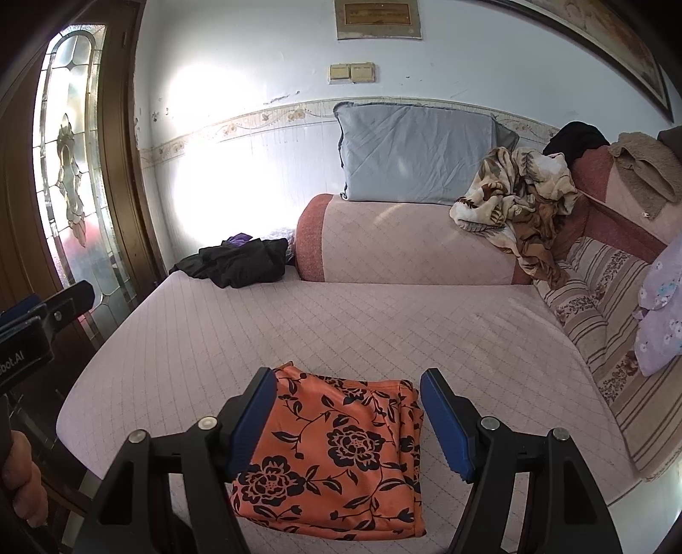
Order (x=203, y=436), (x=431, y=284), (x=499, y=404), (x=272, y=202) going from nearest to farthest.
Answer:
1. (x=203, y=436)
2. (x=499, y=404)
3. (x=431, y=284)
4. (x=272, y=202)

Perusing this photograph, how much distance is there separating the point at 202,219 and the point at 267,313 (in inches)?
30.04

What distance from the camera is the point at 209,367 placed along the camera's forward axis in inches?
18.92

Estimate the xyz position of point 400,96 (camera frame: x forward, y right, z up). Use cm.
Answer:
(73.7, 20.4, 74.8)

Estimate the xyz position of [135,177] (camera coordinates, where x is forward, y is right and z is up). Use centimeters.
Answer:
(82.8, -98.6, 57.3)

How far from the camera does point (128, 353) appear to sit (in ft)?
1.634

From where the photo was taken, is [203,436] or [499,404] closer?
[203,436]

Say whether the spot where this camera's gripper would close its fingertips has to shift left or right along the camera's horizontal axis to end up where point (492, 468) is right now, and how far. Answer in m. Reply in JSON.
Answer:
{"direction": "right", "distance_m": 0.041}

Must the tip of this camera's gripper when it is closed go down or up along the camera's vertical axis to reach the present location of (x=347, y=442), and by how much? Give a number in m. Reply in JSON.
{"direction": "down", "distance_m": 0.150}

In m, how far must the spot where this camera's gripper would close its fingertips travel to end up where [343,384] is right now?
0.307

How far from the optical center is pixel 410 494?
0.234 meters

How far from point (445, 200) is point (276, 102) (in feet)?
2.451

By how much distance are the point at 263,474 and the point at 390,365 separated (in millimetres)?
313

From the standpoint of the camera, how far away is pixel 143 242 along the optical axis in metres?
0.973

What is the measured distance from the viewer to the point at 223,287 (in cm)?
75.2

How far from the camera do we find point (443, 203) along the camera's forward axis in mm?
799

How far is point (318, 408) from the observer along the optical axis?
0.353m

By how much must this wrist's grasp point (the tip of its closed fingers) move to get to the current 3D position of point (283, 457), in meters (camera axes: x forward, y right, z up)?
(0.151, -0.080, -0.163)

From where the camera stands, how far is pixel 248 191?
0.989 m

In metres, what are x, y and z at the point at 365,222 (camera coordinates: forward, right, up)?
(0.772, 0.062, 0.235)

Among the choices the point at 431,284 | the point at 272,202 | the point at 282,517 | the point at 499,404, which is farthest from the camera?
the point at 272,202

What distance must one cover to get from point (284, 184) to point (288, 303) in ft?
1.828

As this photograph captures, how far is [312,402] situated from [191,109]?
4.137 ft

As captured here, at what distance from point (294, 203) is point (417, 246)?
54.5cm

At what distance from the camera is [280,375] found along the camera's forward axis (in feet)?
1.342

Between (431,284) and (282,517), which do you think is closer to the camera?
(282,517)

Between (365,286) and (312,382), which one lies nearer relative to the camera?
(312,382)
